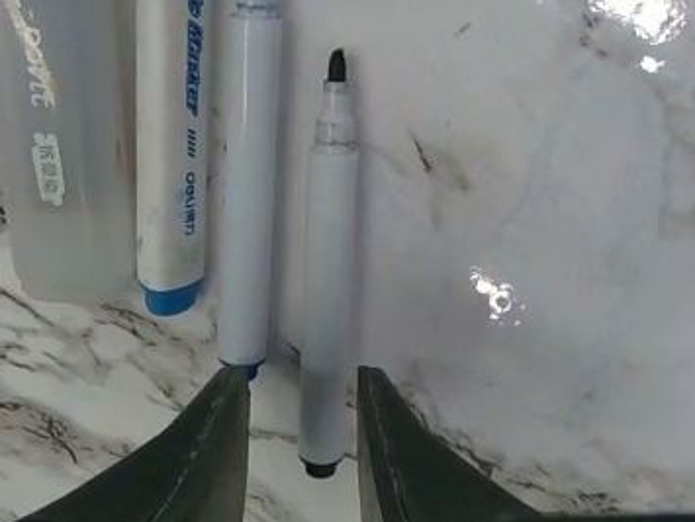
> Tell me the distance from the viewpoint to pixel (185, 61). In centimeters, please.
13.1 centimeters.
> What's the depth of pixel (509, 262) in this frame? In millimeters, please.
152 millimeters.
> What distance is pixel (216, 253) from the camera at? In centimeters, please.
15.4 centimeters.
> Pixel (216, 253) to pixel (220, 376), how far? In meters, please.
0.028 meters.
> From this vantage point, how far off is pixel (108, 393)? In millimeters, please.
169 millimeters.
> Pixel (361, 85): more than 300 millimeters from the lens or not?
No.
